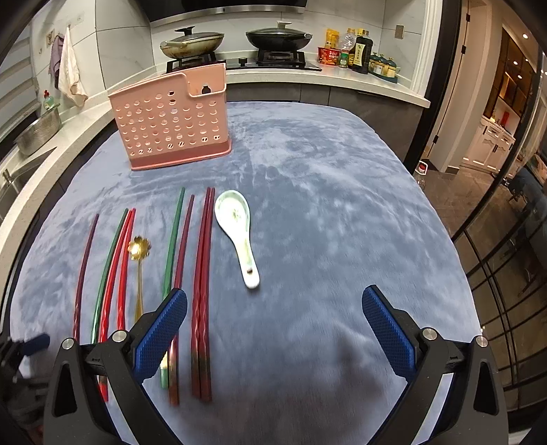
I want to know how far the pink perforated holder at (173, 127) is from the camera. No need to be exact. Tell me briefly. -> 0.28 metres, roughly.
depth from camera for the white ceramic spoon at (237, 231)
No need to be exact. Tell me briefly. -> Roughly 0.22 metres.
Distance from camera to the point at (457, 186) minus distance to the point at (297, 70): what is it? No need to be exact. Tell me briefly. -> About 0.94 metres.
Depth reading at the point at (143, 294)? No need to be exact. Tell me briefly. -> It's 0.18 metres away.
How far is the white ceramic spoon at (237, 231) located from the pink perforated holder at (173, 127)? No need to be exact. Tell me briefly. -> I'd say 0.20 metres.
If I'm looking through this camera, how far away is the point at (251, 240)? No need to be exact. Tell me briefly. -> Around 0.22 metres.
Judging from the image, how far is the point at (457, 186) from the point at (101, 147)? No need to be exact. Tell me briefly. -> 2.73 metres or so.
